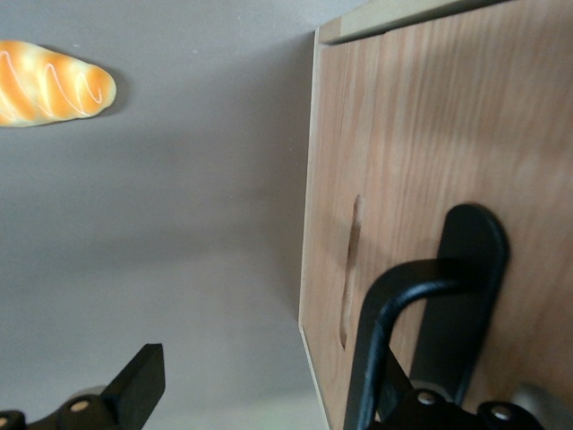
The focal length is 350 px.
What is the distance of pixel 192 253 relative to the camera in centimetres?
38.2

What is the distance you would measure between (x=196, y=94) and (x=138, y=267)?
19.4 centimetres

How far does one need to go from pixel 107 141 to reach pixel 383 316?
30.8 cm

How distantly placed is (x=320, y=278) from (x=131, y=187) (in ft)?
0.678

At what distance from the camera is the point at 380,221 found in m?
0.196

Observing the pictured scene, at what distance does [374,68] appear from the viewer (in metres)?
0.196

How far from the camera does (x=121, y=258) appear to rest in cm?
37.1

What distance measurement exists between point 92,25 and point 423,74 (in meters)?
0.281

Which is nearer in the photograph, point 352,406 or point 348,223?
point 352,406

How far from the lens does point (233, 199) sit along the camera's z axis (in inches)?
14.41

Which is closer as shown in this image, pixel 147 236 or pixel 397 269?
pixel 397 269

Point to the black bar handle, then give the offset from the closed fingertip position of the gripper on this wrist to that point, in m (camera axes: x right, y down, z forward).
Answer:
[430, 295], offset (0.060, -0.027, -0.046)

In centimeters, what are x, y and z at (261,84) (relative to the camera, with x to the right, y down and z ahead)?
(-2.6, -12.8, 32.8)

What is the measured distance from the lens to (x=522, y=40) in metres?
0.097

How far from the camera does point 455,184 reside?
12.8 cm

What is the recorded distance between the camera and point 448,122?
0.429 ft

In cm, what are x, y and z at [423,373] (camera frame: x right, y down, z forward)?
(5.9, 6.6, 15.0)

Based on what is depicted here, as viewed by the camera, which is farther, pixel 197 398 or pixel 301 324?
pixel 197 398
